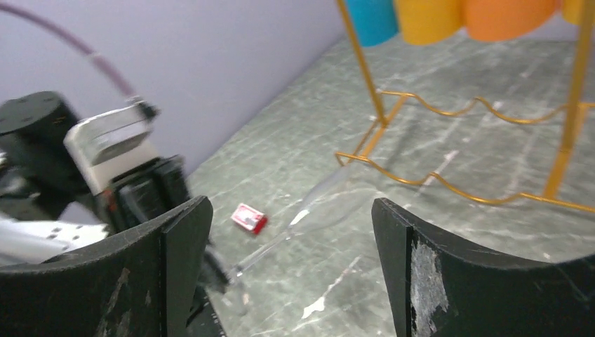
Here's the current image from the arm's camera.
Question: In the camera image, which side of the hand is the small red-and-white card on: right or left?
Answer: Left

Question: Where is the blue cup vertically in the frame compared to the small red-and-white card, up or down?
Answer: Up

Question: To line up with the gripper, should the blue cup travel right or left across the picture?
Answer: Left

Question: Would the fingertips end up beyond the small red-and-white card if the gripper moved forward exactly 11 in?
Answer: Yes

